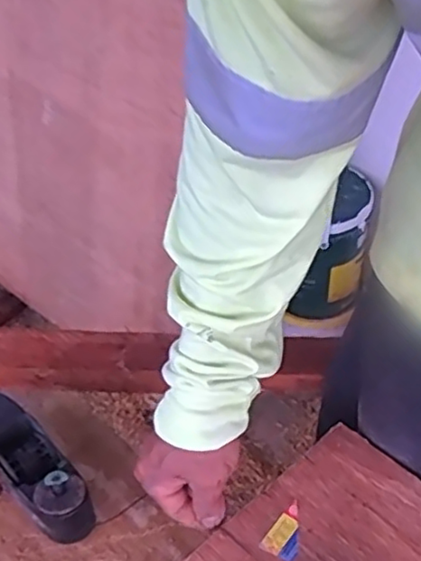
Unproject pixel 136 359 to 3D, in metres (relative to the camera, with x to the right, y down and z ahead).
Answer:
(-0.072, 0.080, 0.648)

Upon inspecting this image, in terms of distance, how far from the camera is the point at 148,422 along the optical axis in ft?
4.016

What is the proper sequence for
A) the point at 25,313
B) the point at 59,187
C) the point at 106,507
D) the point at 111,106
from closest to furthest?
the point at 106,507 → the point at 111,106 → the point at 59,187 → the point at 25,313

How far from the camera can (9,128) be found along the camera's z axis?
1.249m

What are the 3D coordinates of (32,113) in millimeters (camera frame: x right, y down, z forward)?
(-288, -268, 1182)

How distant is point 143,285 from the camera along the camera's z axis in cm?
113.3

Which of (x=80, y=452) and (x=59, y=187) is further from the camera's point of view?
(x=59, y=187)

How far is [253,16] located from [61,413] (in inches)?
16.80

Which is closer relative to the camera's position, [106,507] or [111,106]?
[106,507]

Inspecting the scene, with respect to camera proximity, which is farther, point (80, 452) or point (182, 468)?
point (80, 452)

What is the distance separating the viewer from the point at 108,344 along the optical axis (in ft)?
2.143

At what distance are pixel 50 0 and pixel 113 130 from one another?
18.9 cm

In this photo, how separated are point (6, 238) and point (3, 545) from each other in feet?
3.021

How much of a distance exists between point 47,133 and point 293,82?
940 mm

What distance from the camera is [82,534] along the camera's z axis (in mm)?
494

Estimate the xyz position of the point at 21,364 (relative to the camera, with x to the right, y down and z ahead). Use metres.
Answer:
(-0.180, 0.084, 0.644)

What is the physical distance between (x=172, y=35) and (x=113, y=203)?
0.320 m

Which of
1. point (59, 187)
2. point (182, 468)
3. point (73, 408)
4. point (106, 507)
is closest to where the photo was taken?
point (182, 468)

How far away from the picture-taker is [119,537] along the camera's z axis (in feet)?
1.649

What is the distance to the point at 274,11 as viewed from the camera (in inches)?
11.04

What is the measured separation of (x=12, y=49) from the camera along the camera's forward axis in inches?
45.58

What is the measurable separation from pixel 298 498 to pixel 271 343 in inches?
5.50

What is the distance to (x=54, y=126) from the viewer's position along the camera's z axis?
1149 mm
